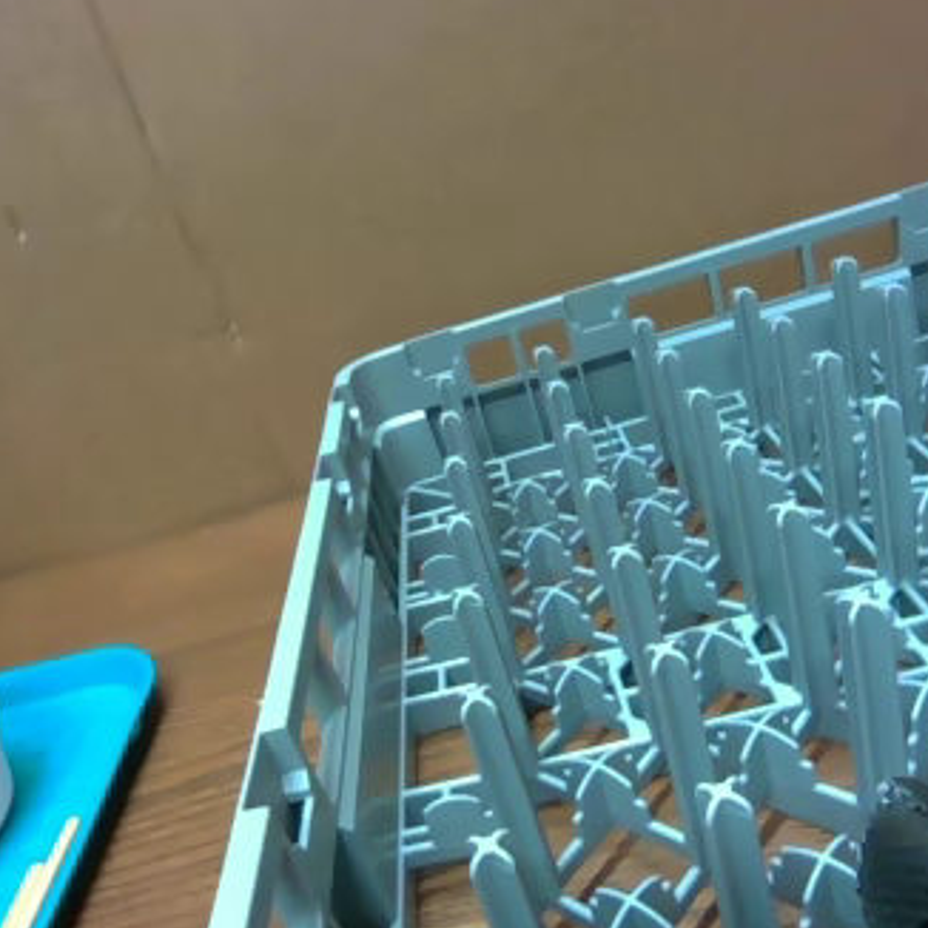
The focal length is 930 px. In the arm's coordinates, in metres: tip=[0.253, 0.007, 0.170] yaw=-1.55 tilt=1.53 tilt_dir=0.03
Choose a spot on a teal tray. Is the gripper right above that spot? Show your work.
Teal tray: pixel (72, 701)
Where the gripper would land: below the image
Gap right in the image ~ -0.250 m
Gap up in the image ~ 0.316 m
Image right, in the arm's axes = (cos(yaw), sin(yaw)) = (cos(-1.55), sin(-1.55)) = (0.021, -1.000)
Image up, in the arm's axes = (-sin(yaw), cos(yaw)) = (1.000, 0.021)
Move = gap right * image right + gap up * image up = -0.250 * (0.021, -1.000) + 0.316 * (1.000, 0.021) = (0.311, 0.257) m
New position = tip + move = (0.253, 0.007) + (0.311, 0.257) = (0.564, 0.264) m
Distance to move = sqrt(0.311**2 + 0.257**2) = 0.403 m
Lined up (within 0.02 m)? 0.403 >= 0.02, so no
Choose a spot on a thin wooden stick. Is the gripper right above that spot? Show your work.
Thin wooden stick: pixel (29, 900)
Where the gripper would land: below the image
Gap right in the image ~ -0.215 m
Gap up in the image ~ 0.179 m
Image right, in the arm's axes = (cos(yaw), sin(yaw)) = (cos(-1.55), sin(-1.55)) = (0.021, -1.000)
Image up, in the arm's axes = (-sin(yaw), cos(yaw)) = (1.000, 0.021)
Move = gap right * image right + gap up * image up = -0.215 * (0.021, -1.000) + 0.179 * (1.000, 0.021) = (0.174, 0.219) m
New position = tip + move = (0.253, 0.007) + (0.174, 0.219) = (0.427, 0.226) m
Distance to move = sqrt(0.174**2 + 0.219**2) = 0.280 m
Lined up (within 0.02 m)? 0.280 >= 0.02, so no
